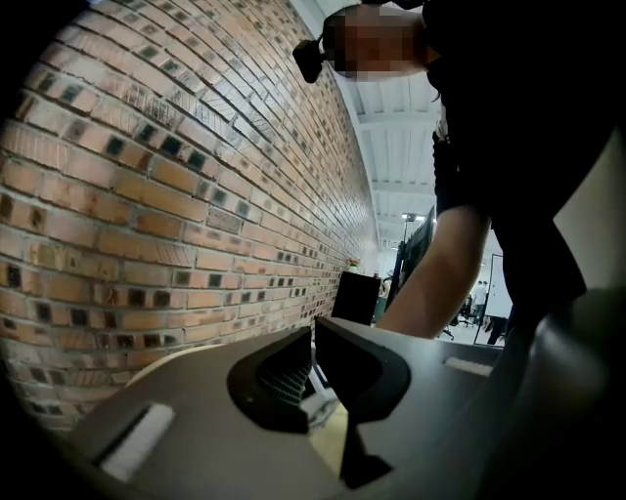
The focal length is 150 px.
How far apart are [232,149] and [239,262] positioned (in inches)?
14.74

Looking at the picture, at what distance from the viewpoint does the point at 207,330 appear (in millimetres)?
355

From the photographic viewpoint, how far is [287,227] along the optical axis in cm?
69.9

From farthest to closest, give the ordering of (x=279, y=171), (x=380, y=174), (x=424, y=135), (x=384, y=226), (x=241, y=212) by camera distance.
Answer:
(x=384, y=226), (x=380, y=174), (x=424, y=135), (x=279, y=171), (x=241, y=212)

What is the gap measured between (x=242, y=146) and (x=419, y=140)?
8.298 feet

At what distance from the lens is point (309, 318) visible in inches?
39.60

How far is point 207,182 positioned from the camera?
0.34 m

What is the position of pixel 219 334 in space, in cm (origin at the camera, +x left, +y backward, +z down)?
(30.5, -39.1, 28.2)

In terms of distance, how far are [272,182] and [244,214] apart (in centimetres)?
20.1

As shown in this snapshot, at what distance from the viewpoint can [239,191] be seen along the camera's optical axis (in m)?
0.44

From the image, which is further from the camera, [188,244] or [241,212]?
[241,212]

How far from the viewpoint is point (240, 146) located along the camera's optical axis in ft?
1.36

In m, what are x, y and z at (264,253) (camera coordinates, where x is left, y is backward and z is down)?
(0.200, -0.581, 0.024)

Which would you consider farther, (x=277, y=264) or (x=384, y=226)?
(x=384, y=226)

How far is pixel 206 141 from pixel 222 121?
0.10 metres

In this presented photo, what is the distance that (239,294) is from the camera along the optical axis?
472 mm

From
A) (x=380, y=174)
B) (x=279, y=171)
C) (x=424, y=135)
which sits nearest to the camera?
(x=279, y=171)

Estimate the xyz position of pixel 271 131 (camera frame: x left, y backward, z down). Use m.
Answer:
(0.179, -0.518, -0.492)

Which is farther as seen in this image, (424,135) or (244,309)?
(424,135)

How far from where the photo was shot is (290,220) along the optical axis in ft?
2.36

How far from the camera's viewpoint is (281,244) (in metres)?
0.67

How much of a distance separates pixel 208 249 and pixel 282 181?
1.416ft

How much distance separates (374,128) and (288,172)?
6.256 ft
